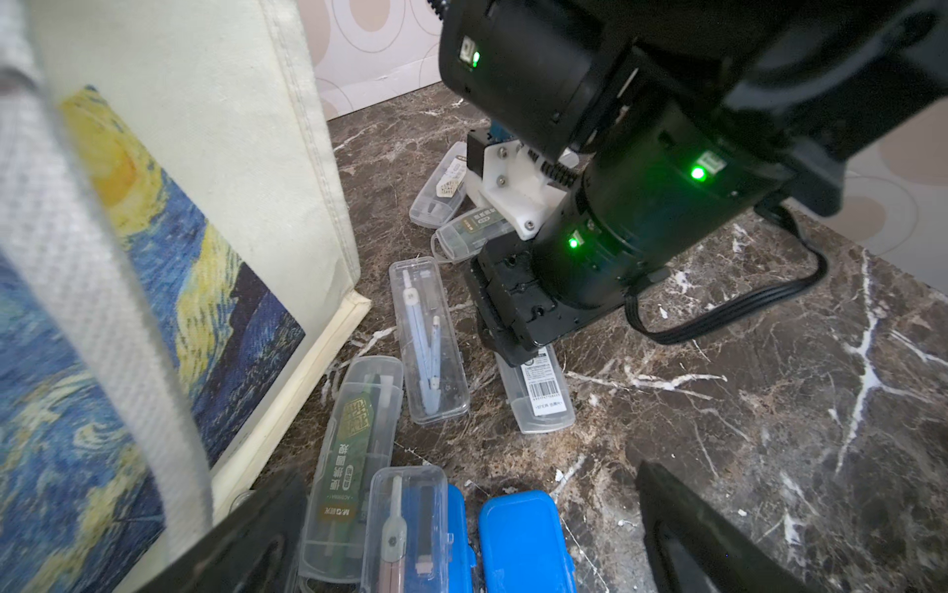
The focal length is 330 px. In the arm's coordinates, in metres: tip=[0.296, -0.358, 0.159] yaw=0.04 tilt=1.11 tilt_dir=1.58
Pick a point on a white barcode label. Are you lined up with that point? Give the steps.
White barcode label: at (544, 394)
Where the gripper would land if it went straight down: (456, 523)
Offset right in the image ≈ 0.061 m
Offset up in the image ≈ 0.073 m
Image right, in the arm's axes = (cos(yaw), sin(yaw)) = (cos(0.04), sin(0.04)) = (0.999, 0.040)
Image up, in the arm's axes = (-sin(yaw), cos(yaw)) = (-0.040, 0.999)
Move = offset right × image right + offset up × image up = 0.061 × (0.999, 0.040) + 0.073 × (-0.040, 0.999) = (0.058, 0.075) m
New position = tip + move = (0.296, -0.358) + (0.058, 0.075) = (0.354, -0.283) m
Length of the move = √(0.058² + 0.075²) = 0.095 m
Lined up (within 0.02 m)? 0.095 ≥ 0.02, so no
